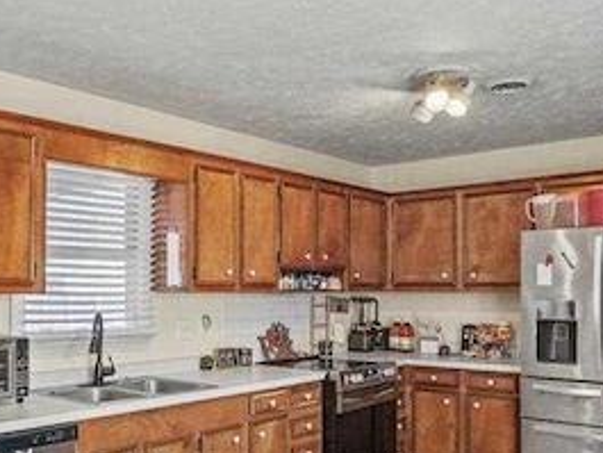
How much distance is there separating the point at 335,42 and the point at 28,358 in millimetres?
2089

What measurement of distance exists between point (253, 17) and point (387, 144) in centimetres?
272

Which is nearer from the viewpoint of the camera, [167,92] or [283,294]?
[167,92]

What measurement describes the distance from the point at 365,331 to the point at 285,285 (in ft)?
4.49

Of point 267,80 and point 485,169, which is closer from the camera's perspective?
point 267,80

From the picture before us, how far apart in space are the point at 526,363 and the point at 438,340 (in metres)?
1.26

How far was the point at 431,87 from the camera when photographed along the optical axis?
3792 millimetres

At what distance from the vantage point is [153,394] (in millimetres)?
3475

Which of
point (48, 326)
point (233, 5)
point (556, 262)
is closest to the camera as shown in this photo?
point (233, 5)

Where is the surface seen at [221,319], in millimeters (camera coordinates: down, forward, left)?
(664, 4668, 575)

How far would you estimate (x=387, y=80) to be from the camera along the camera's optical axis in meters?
3.87

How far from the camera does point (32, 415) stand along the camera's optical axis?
2.63m

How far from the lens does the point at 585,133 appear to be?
5.34 metres

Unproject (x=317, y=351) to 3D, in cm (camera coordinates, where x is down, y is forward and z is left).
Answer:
(105, 559, -11)

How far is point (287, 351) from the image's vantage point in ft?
16.8

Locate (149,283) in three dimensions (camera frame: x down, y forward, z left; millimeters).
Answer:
(356, 4067, 957)

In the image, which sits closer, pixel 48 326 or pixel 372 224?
pixel 48 326

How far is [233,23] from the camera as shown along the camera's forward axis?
9.77 feet

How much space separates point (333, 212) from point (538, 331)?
5.41 ft

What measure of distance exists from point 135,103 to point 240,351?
6.03 ft

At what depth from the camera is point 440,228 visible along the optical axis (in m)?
5.76

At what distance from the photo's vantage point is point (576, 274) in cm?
459

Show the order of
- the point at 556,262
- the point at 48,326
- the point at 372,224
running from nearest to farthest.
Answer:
the point at 48,326, the point at 556,262, the point at 372,224
